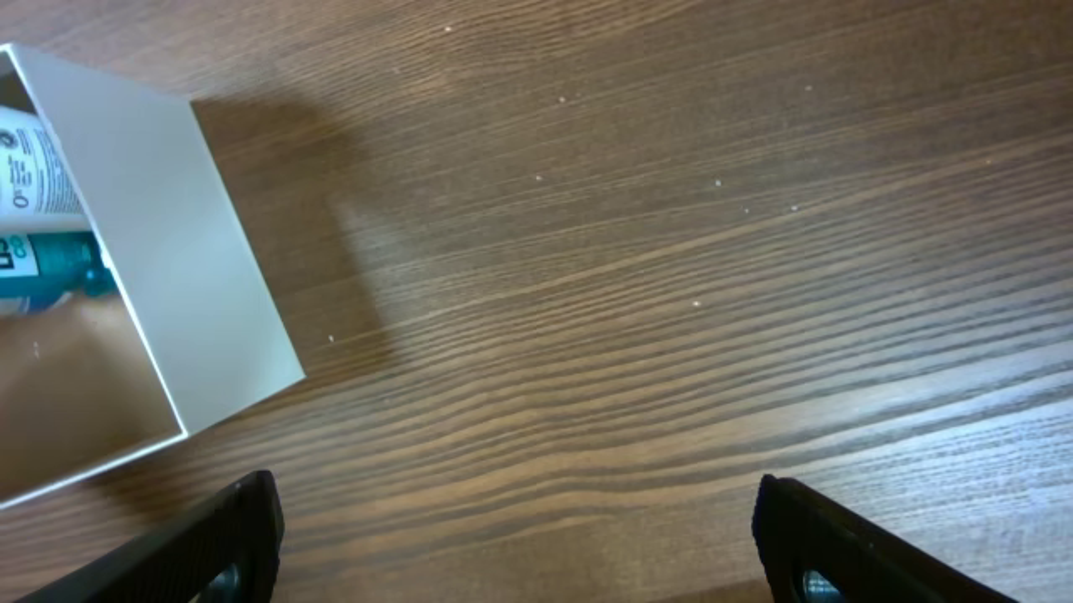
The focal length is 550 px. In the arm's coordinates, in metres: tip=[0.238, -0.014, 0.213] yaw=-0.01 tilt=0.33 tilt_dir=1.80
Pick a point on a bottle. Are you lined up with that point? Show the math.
Bottle: at (39, 198)
Spot straight below the gripper: (565, 317)
Error right in the image ≈ -0.229 m
Error up in the image ≈ 0.063 m
Image right, in the arm's axes = (cos(yaw), sin(yaw)) = (cos(-0.01), sin(-0.01)) = (1.000, -0.010)
Image up, in the arm's axes = (-sin(yaw), cos(yaw)) = (0.010, 1.000)
Move = error right × image right + error up × image up = -0.229 × (1.000, -0.010) + 0.063 × (0.010, 1.000) = (-0.228, 0.065) m
Target = tip + move = (0.238, -0.014) + (-0.228, 0.065) = (0.010, 0.051) m
Length of the move = √((-0.228)² + 0.065²) = 0.237 m
Lined up (within 0.02 m)? 0.237 ≥ 0.02, so no
